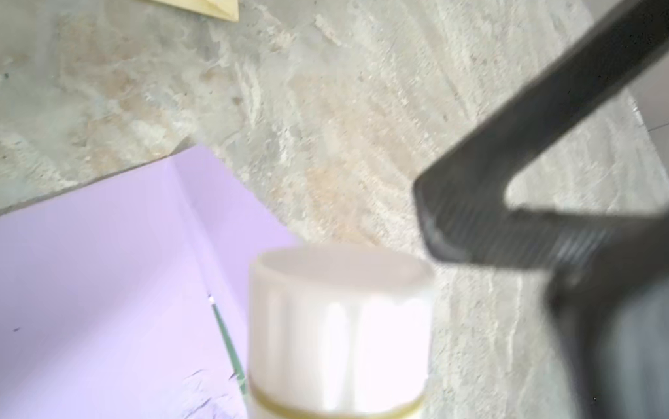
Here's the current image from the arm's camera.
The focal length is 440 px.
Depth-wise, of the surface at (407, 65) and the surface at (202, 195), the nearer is the surface at (202, 195).
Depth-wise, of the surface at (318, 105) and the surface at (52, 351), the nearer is the surface at (52, 351).
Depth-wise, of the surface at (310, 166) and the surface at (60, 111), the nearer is the surface at (60, 111).
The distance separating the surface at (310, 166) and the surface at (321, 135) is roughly 2.0 cm.
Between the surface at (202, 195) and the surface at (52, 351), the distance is 8.4 cm.
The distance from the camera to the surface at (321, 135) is 25.2 cm.
